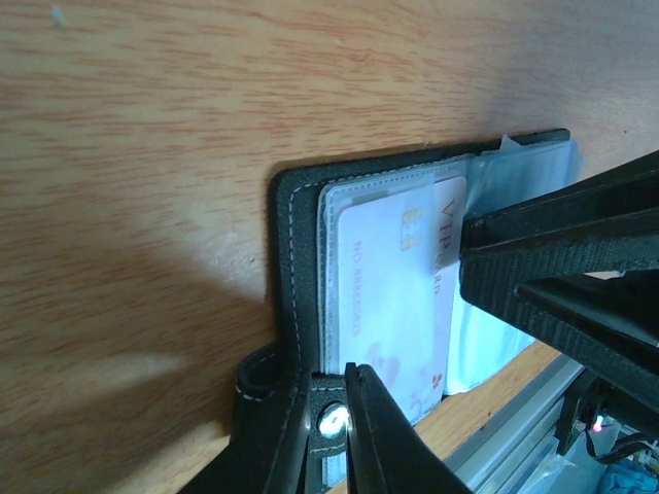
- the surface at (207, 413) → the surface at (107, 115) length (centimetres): 6.6
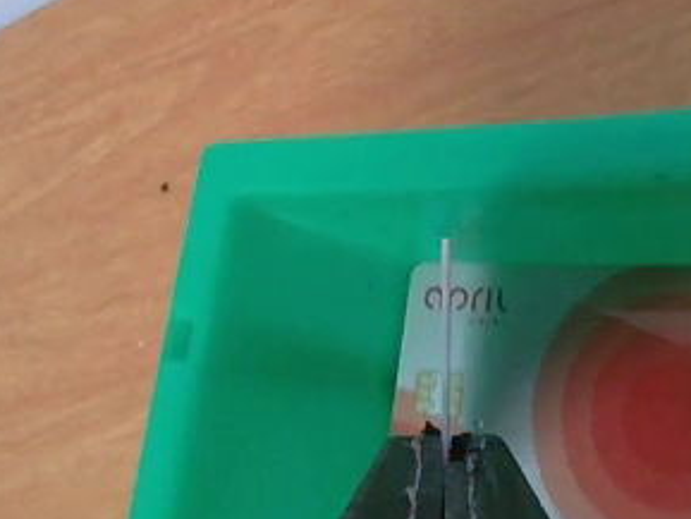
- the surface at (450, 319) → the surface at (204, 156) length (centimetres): 5.6
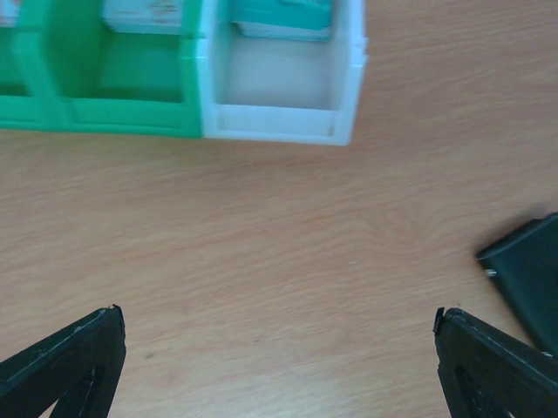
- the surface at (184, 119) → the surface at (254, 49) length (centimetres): 11.0
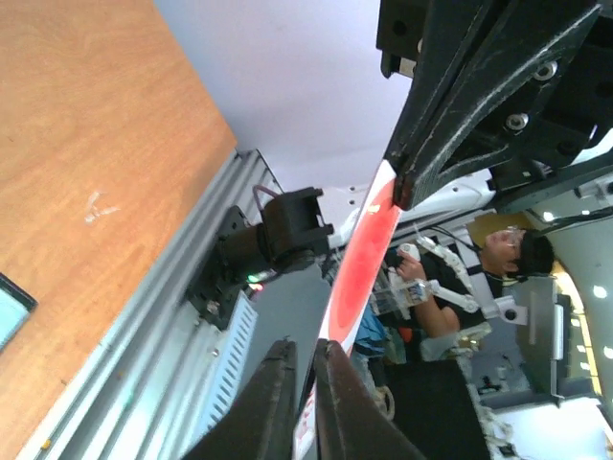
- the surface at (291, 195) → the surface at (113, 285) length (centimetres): 20.4
